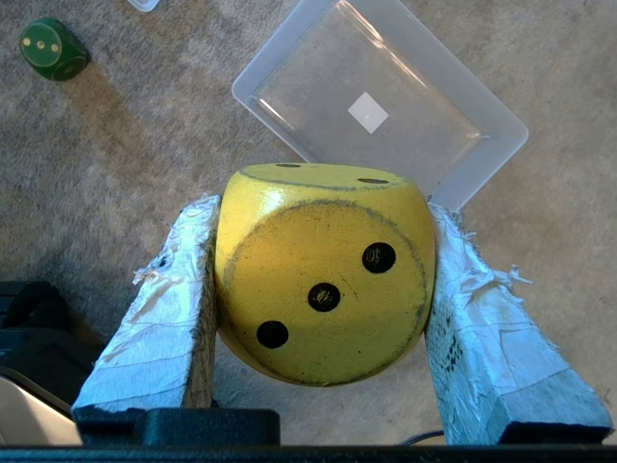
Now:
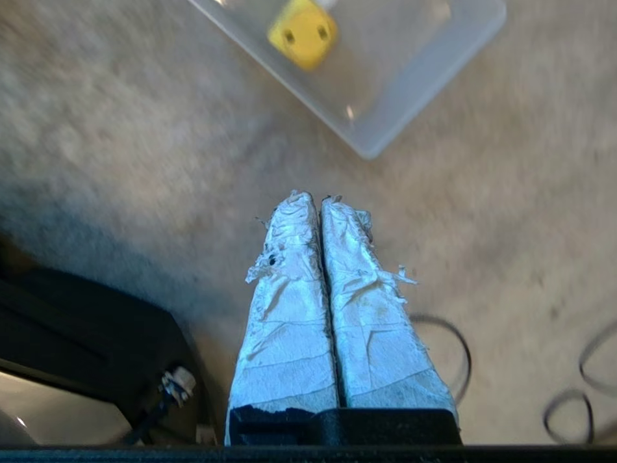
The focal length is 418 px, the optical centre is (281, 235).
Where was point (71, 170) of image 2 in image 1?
[147, 258]
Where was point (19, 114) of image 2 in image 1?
[113, 210]
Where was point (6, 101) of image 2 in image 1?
[106, 199]
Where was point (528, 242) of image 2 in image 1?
[585, 354]
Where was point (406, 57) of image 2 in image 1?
[444, 171]
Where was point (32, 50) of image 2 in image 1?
[134, 160]
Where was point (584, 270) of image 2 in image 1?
out of view
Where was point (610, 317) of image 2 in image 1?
out of view
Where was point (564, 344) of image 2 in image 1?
out of view
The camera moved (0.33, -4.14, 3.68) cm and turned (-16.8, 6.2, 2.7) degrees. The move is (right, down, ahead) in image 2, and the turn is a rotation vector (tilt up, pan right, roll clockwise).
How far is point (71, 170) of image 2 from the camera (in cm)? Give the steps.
Same point in image 1: (147, 258)
Lens distortion: small
With the camera's turn undone = (147, 258) rotated by (16.8, -6.2, -2.7) degrees = (89, 140)
Shift in y = 140 - 170 = -30 px
Pixels from centre = 140 - 235 = -95 px
Depth = (focal length · move down - pixels from centre · move ahead) / shift = (418 · (-4.14) - (-95) · 3.68) / (-30) = (-1730.52 - (-349.6)) / (-30) = -1380.92 / (-30) = 46.0 cm
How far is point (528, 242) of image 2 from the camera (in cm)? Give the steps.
Same point in image 1: (585, 354)
Lens distortion: small
With the camera's turn undone = (585, 354) rotated by (16.8, -6.2, -2.7) degrees = (514, 213)
Shift in y = 213 - 242 = -29 px
Pixels from centre = 213 - 235 = -22 px
Depth = (focal length · move down - pixels from centre · move ahead) / shift = (418 · (-4.14) - (-22) · 3.68) / (-29) = (-1730.52 - (-80.96)) / (-29) = -1649.56 / (-29) = 56.9 cm
